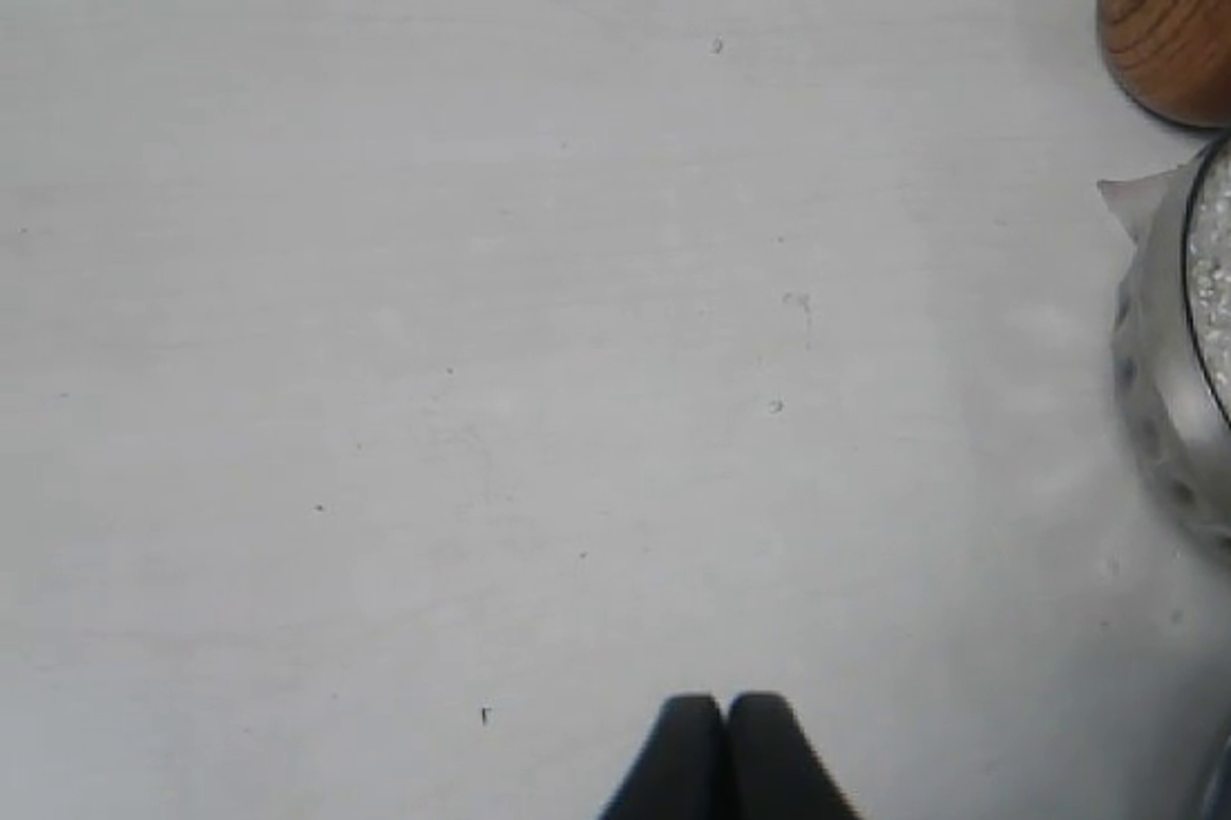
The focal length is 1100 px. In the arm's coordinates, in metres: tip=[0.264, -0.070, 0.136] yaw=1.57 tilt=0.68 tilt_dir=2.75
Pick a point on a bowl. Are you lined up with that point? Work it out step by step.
Bowl: pixel (1167, 461)
Where the gripper would land, going straight down: (530, 783)
Offset right in the picture ≈ 0.154 m
Offset up in the picture ≈ 0.079 m
Picture right, in the arm's axes = (cos(yaw), sin(yaw)) = (cos(1.57), sin(1.57)) = (0.001, 1.000)
Picture up, in the arm's axes = (-sin(yaw), cos(yaw)) = (-1.000, 0.001)
Move = offset right × picture right + offset up × picture up = 0.154 × (0.001, 1.000) + 0.079 × (-1.000, 0.001) = (-0.079, 0.154) m
New position = tip + move = (0.264, -0.070) + (-0.079, 0.154) = (0.185, 0.084) m
Distance to move = √((-0.079)² + 0.154²) = 0.173 m
Lined up (within 0.02 m)? 0.173 ≥ 0.02, so no
